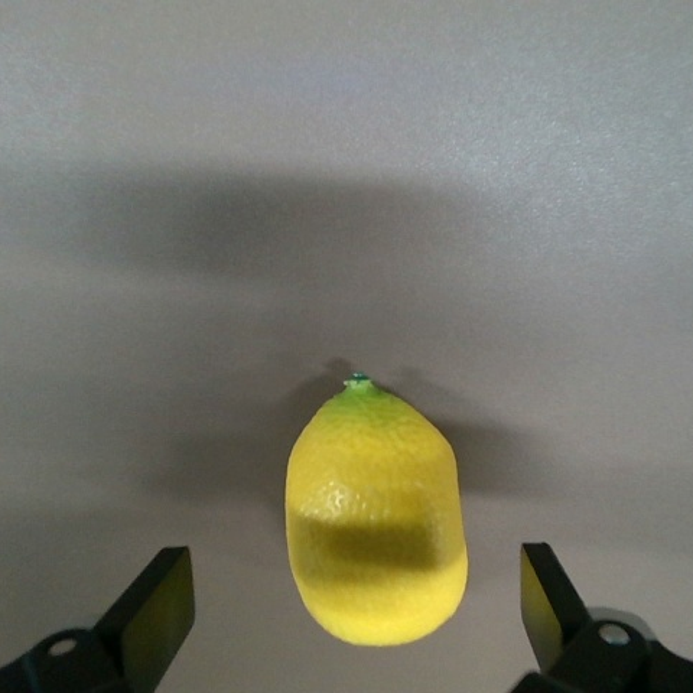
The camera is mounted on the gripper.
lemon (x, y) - 376,527
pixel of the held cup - Not in view
